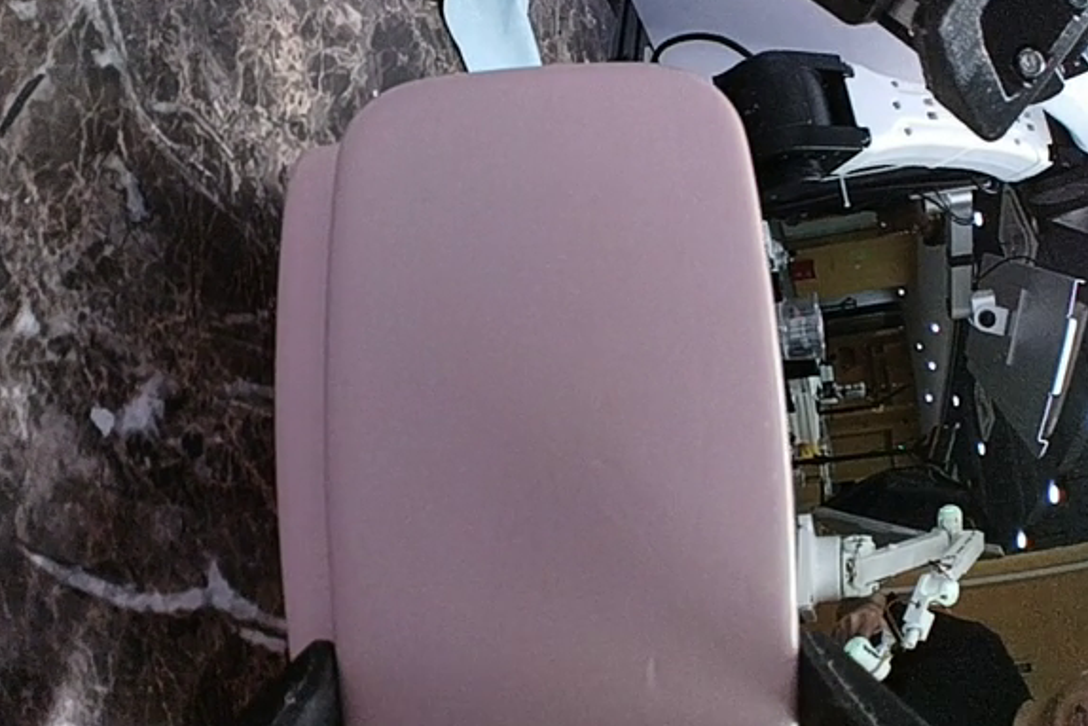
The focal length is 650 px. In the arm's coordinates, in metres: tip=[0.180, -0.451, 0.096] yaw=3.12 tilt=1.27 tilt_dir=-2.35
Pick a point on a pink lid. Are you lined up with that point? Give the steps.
Pink lid: pixel (537, 404)
Where the gripper would land if lowered straight down: (571, 675)
Error right in the picture ~ -0.018 m
Error up in the picture ~ 0.041 m
Picture right, in the arm's axes = (cos(yaw), sin(yaw)) = (cos(3.12), sin(3.12)) = (-1.000, 0.022)
Picture up, in the arm's axes = (-sin(yaw), cos(yaw)) = (-0.022, -1.000)
Move = error right * picture right + error up * picture up = -0.018 * (-1.000, 0.022) + 0.041 * (-0.022, -1.000) = (0.017, -0.041) m
Target = tip + move = (0.180, -0.451) + (0.017, -0.041) = (0.197, -0.492) m
Length of the move = sqrt(0.017**2 + (-0.041)**2) = 0.044 m
Lined up (within 0.02 m)? 0.044 >= 0.02, so no
